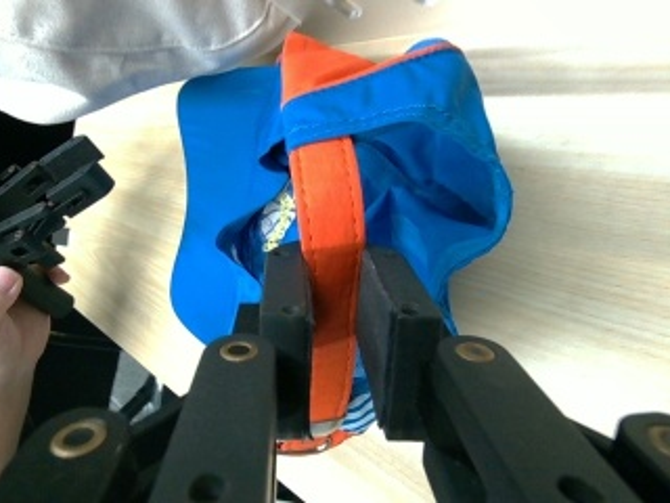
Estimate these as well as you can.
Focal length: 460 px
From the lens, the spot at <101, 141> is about 44.5 centimetres away.
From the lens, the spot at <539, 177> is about 18.3 centimetres away.
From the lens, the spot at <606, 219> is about 16.8 centimetres away.
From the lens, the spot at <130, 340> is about 37.8 centimetres away.
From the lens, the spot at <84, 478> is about 4.8 centimetres away.
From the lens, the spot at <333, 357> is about 12.0 centimetres away.
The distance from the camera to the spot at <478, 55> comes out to 20.0 centimetres.
